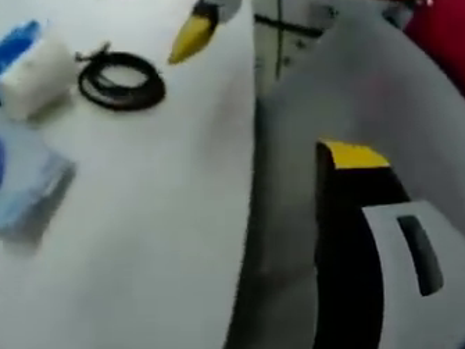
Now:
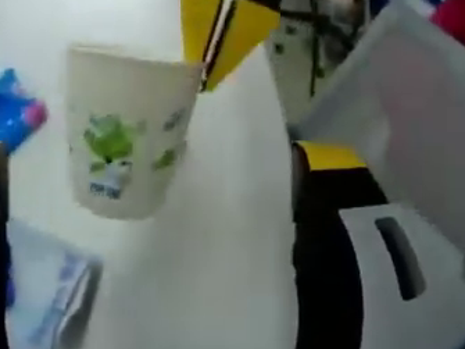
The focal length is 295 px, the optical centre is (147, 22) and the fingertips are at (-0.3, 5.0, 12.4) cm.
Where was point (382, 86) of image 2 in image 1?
[334, 73]
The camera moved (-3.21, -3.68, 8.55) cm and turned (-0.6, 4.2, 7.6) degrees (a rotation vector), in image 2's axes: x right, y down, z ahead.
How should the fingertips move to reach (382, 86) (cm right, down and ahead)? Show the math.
Match in image 1: (334, 73)
Lens distortion: too large to triangulate
Depth: about 21.9 cm
Right of the camera: about 23.4 cm
Down from the camera: about 6.4 cm
From the fingertips = (right, down, depth) - fingertips = (23.4, 6.4, 21.9) - (-0.3, 5.0, 12.4) = (23.7, 1.4, 9.5) cm
If I closed now, would that point be between the fingertips? no
